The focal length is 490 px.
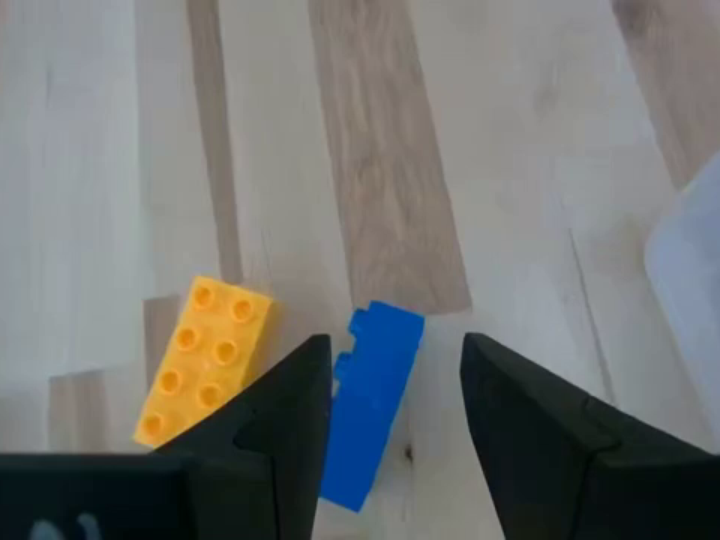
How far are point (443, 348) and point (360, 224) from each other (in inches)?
2.38

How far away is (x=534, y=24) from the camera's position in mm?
217

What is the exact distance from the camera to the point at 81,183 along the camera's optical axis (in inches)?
8.70

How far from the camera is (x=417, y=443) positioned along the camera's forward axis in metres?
0.179

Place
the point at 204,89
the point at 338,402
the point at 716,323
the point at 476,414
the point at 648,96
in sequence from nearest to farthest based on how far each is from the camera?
the point at 476,414
the point at 338,402
the point at 716,323
the point at 648,96
the point at 204,89

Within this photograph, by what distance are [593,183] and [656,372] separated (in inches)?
3.00

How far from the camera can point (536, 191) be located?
19.8 centimetres

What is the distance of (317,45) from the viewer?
0.742ft

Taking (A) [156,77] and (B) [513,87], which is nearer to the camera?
(B) [513,87]

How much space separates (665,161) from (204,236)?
0.631 ft

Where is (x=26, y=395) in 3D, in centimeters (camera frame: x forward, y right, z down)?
(19.8, -13.9, 5.2)

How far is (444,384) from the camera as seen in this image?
18.3 cm

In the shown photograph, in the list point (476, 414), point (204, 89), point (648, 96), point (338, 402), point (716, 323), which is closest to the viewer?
point (476, 414)

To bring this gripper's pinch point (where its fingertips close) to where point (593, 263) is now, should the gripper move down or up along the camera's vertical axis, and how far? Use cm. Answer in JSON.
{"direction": "up", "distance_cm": 2.2}

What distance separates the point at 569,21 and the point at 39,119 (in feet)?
0.827

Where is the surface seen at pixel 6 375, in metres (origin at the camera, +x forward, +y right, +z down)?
(0.201, -0.150, 0.045)

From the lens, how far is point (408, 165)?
20.7 centimetres

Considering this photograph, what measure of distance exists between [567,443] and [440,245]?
13.8 centimetres

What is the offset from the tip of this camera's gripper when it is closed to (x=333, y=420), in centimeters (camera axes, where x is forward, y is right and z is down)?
(4.4, -1.7, 2.9)

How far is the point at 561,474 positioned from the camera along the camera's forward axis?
2.54 inches

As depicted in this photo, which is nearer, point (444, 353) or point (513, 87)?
point (444, 353)

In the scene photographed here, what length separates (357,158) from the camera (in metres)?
0.210

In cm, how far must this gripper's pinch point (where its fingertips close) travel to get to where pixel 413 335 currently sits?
5.0

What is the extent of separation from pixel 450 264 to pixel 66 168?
0.595 feet

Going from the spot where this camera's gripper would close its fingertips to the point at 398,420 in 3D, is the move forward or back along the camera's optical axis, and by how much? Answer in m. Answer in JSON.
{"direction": "forward", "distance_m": 0.073}

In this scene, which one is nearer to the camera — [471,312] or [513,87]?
[471,312]

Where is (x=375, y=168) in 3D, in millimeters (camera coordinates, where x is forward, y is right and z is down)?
(208, 7, -43)
